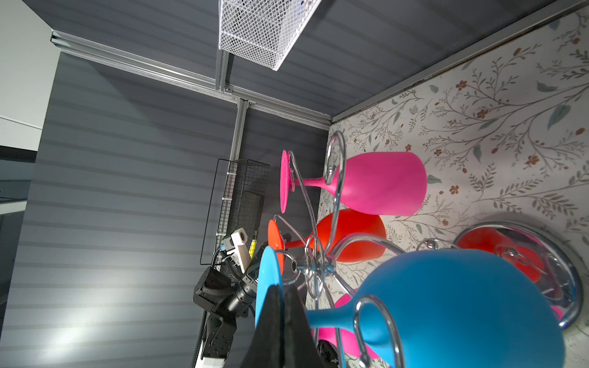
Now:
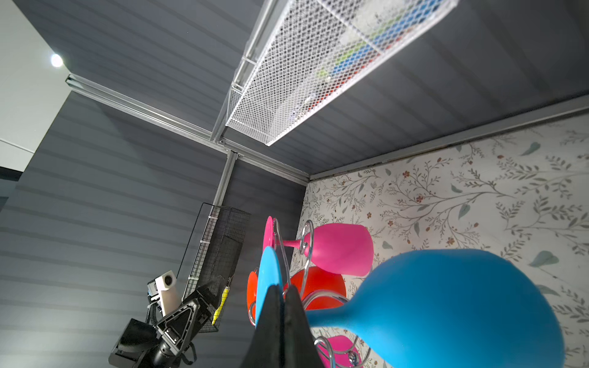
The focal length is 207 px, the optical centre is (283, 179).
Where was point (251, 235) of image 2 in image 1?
[274, 189]
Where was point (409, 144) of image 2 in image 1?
[465, 45]
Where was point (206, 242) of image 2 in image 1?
[228, 199]
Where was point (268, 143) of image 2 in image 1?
[276, 65]
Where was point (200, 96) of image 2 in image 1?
[191, 29]
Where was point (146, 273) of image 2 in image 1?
[177, 233]
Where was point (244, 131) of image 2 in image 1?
[244, 51]
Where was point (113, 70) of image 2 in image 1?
[90, 13]
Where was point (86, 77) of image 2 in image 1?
[70, 32]
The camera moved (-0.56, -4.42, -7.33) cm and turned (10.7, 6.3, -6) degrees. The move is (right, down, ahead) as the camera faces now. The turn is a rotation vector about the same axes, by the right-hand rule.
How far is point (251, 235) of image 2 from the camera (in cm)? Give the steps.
Match in image 1: (274, 189)
Lens distortion: small
Corrected for the turn = (274, 189) rotated by (-10.7, -6.3, 6) degrees = (247, 227)
Parallax in y = 227 - 235 = -8 px, too small to triangulate
Depth ~ 89.1 cm
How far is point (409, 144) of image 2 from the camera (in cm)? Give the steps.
Match in image 1: (465, 45)
Lens distortion: small, but non-square pixels can throw off triangulation
Depth ~ 57.6 cm
